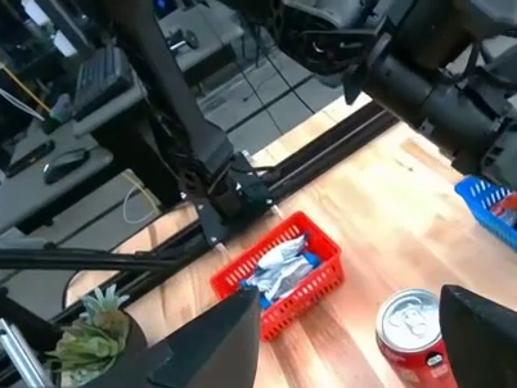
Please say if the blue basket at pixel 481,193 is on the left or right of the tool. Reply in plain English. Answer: The blue basket at pixel 481,193 is positioned to the gripper's right.
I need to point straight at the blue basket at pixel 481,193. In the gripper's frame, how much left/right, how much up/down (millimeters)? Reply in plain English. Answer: The in-plane displacement from the gripper axis to the blue basket at pixel 481,193 amounts to 179 mm to the right and 73 mm down.
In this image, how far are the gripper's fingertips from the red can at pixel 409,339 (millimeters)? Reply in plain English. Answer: The red can at pixel 409,339 lies roughly 211 mm from the fingertips.
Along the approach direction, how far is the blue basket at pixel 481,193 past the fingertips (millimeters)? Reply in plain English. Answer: For the fingertips to be even with the blue basket at pixel 481,193, the arm must advance 373 mm.
